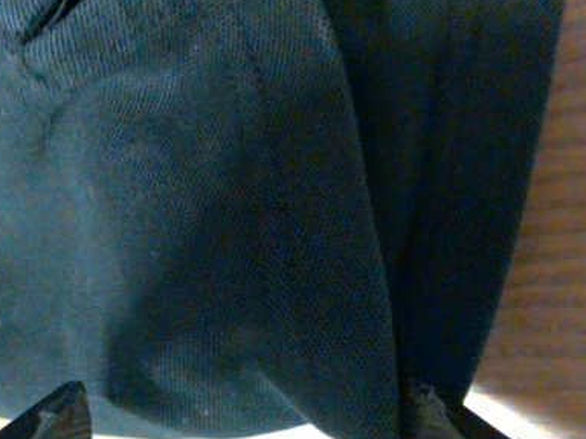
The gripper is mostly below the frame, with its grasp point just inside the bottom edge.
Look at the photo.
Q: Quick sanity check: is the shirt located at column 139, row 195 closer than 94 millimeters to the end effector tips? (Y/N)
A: Y
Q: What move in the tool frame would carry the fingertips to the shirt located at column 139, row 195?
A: left: 23 millimeters, up: 33 millimeters and forward: 35 millimeters
